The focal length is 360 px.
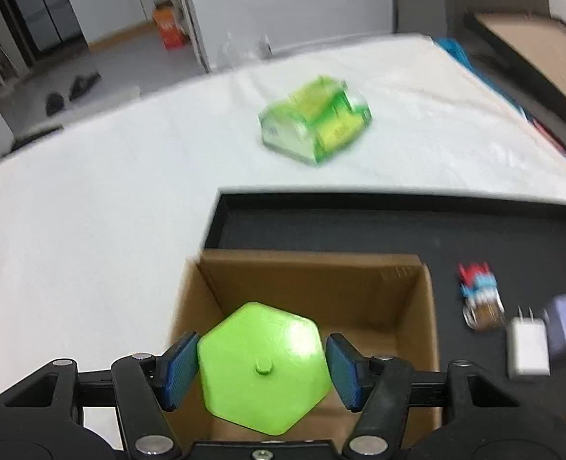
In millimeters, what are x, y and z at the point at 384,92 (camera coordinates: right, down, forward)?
(162, -219, 536)

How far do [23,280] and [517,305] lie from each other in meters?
0.568

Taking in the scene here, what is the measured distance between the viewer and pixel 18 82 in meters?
2.338

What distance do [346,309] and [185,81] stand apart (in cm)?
163.8

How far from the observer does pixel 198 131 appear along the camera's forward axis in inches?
20.77

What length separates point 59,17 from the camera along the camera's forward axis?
2343 mm

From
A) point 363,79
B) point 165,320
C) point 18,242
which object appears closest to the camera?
point 165,320

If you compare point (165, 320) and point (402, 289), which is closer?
point (402, 289)

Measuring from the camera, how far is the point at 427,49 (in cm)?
60.8

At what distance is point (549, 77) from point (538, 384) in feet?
1.750

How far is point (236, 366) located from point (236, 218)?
27.7 centimetres

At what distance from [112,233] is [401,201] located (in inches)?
13.17

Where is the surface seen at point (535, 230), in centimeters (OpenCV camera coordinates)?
(28.3, -0.5, 33.5)

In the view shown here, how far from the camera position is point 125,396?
0.069 m

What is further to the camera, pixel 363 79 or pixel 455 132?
pixel 363 79

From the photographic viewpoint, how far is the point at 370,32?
5.183 feet

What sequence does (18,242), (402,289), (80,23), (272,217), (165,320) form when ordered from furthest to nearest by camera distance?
(80,23)
(18,242)
(272,217)
(165,320)
(402,289)

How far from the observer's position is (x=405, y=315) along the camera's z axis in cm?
25.5

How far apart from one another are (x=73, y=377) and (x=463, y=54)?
2.622 ft

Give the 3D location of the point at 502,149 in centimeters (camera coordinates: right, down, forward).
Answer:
(30.5, -11.5, 43.0)

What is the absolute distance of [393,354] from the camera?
0.274m

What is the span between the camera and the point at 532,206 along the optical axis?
1.074 ft

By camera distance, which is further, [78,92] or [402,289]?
[78,92]
